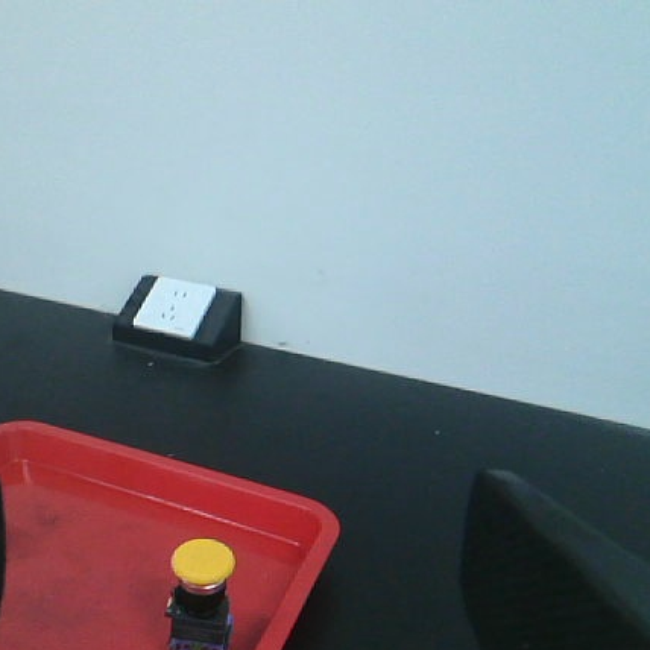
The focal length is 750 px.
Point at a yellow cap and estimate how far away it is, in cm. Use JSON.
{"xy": [204, 562], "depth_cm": 45.3}
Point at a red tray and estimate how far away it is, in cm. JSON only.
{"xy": [100, 512], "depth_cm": 62.4}
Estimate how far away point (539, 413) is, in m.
0.848
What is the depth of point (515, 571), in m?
0.097
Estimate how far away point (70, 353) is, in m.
0.939
